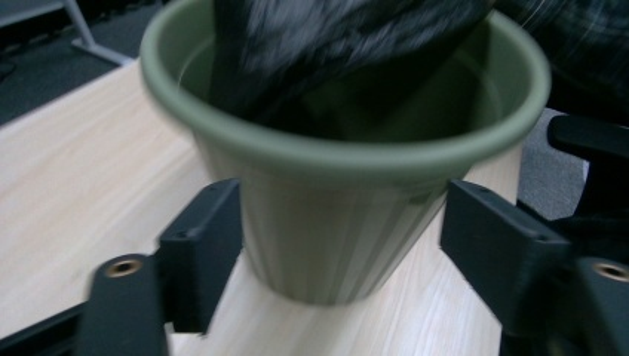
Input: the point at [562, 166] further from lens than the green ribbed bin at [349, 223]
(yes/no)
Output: Yes.
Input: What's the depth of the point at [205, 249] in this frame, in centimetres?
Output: ~7.0 cm.
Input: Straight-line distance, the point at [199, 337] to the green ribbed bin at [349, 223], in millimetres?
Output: ~175 mm.
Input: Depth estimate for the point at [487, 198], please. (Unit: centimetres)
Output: ~8.2 cm.
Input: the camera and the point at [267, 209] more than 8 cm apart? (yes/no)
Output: Yes.
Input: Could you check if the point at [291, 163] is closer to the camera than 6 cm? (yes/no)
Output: No.
